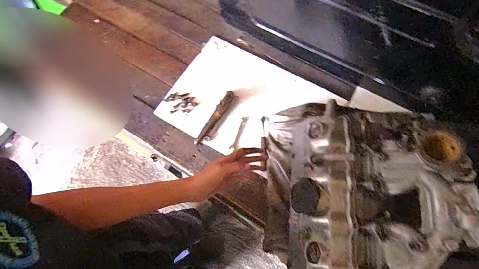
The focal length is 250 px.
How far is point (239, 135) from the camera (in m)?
0.803
